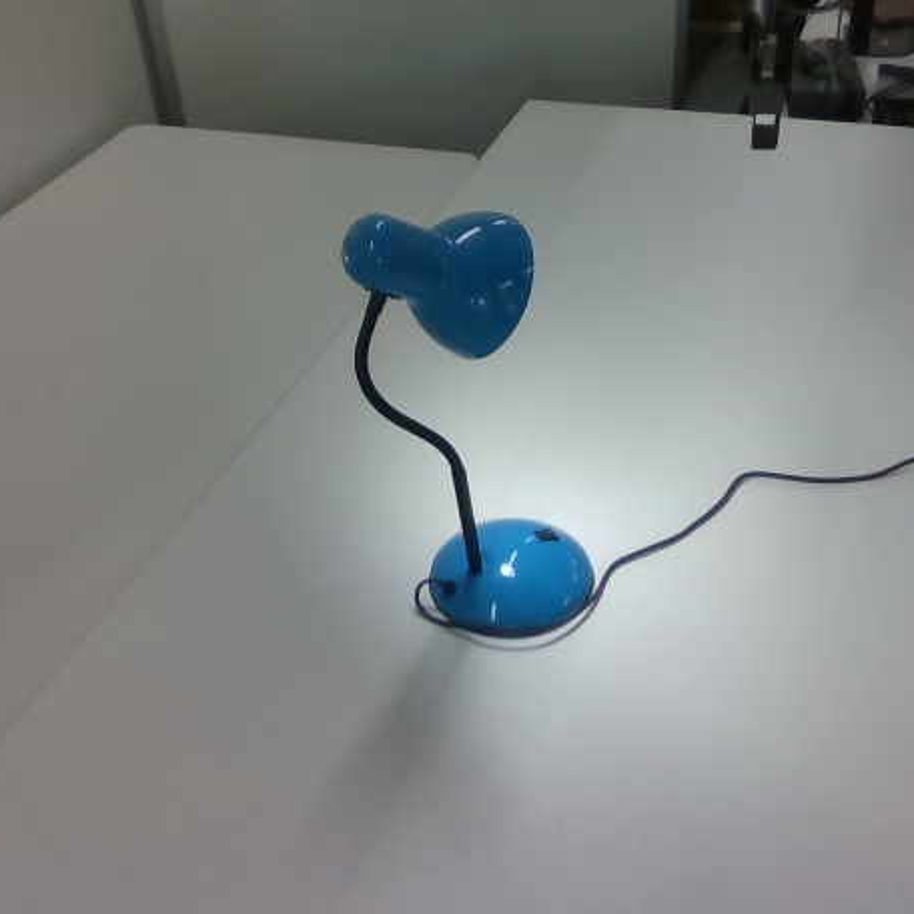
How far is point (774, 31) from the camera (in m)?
0.96
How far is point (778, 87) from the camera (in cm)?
97.2
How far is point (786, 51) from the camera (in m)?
0.99
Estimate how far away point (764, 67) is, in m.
0.97
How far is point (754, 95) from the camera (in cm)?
99.0
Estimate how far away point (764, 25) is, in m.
0.96
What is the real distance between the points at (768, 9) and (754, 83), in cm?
5.6
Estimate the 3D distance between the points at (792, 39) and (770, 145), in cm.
9.7
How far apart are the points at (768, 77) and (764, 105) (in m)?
0.05
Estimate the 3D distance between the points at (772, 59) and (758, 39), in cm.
2.0
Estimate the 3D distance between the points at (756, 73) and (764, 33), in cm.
3.2
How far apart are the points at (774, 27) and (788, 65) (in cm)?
4.6
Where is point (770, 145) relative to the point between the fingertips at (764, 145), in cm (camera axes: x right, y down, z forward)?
0.1, 0.4, -1.5
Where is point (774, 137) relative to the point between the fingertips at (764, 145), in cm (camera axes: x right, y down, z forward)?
0.5, -0.3, -1.5
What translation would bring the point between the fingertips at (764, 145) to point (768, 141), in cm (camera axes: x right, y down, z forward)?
-0.1, 0.1, -1.8
